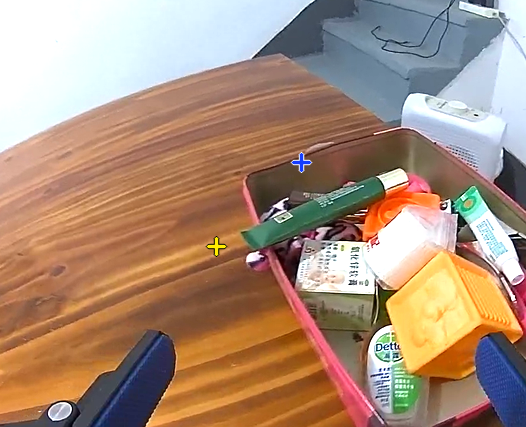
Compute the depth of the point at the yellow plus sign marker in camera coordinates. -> About 33.4 centimetres.
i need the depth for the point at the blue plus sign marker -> About 31.8 centimetres.
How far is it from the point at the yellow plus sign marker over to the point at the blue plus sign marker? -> About 10.9 centimetres.
